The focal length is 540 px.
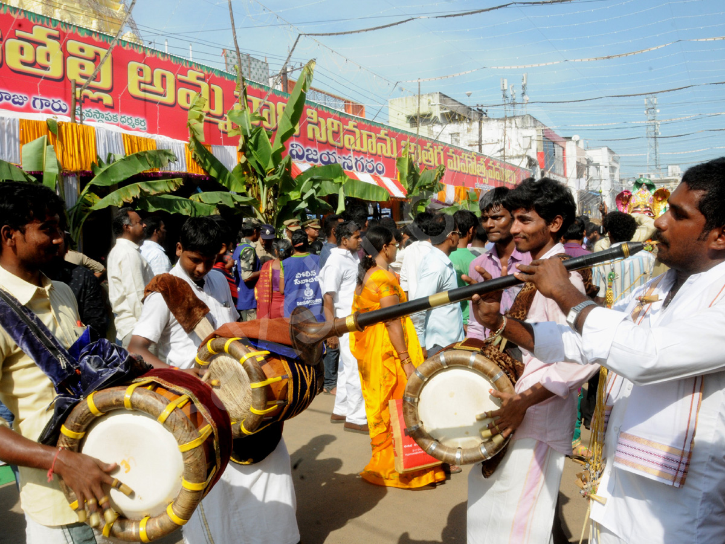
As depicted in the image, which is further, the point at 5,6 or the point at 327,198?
the point at 327,198

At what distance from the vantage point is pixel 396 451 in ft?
12.0

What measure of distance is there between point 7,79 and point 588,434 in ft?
27.2

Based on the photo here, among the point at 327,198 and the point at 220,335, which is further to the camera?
the point at 327,198

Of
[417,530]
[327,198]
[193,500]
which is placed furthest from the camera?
[327,198]

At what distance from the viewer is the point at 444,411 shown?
241 centimetres

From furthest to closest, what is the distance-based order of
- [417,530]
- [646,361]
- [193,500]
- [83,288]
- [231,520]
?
[83,288], [417,530], [231,520], [193,500], [646,361]

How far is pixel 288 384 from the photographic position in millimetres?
2424

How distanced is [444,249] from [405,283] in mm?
1395

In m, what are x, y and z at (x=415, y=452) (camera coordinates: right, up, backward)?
(0.38, -1.27, -3.78)

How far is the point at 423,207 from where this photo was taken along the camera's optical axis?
1492 centimetres

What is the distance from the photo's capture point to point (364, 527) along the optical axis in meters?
3.53

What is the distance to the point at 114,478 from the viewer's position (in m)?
1.87

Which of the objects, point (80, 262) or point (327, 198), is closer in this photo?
point (80, 262)

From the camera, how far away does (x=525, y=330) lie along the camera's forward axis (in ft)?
6.81

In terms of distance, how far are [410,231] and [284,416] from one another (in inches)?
192

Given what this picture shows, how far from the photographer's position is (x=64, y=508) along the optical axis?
76.4 inches

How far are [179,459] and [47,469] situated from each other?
0.41 m

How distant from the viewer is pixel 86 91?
7.95m

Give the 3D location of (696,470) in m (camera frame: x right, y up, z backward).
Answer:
(0.99, -0.59, -1.59)

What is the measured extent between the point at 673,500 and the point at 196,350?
2.18 m

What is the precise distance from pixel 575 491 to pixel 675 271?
107 inches

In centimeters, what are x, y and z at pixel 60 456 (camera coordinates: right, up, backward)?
(-99, -61, -177)
